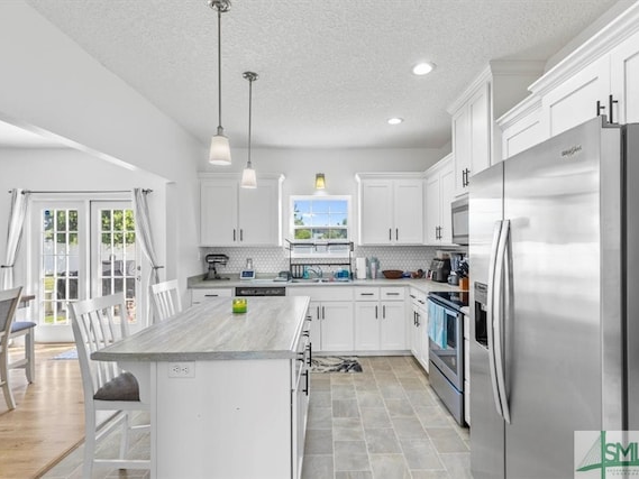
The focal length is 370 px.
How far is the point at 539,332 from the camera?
4.30ft

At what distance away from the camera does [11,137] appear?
4.59m

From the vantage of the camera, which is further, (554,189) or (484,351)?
(484,351)

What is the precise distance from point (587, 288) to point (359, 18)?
1863 mm

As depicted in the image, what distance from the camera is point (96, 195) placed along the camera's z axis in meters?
5.15

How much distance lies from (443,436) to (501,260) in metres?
1.78

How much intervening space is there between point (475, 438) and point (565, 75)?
1.93m

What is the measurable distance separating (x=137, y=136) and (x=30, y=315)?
11.6 ft

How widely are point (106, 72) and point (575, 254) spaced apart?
125 inches

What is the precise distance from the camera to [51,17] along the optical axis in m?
2.20

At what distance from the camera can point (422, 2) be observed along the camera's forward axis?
1994 millimetres

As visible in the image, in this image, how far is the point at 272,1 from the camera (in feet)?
6.60

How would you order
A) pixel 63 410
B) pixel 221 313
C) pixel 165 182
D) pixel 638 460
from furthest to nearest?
1. pixel 165 182
2. pixel 63 410
3. pixel 221 313
4. pixel 638 460

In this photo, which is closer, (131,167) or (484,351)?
(484,351)

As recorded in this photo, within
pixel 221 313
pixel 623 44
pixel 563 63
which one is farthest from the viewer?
pixel 221 313

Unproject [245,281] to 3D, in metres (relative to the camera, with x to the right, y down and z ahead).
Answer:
(-0.94, 0.53, 4.80)

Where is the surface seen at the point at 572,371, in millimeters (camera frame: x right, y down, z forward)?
(800, 419, 1159)

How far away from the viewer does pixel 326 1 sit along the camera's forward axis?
6.57 feet

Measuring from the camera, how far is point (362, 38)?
236cm

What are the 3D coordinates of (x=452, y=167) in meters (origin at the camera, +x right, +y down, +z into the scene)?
(1.37, -0.74, 3.82)

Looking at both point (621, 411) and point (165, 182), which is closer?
point (621, 411)

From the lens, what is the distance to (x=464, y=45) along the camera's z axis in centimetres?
241

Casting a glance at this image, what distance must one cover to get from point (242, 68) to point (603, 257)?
2.57 meters
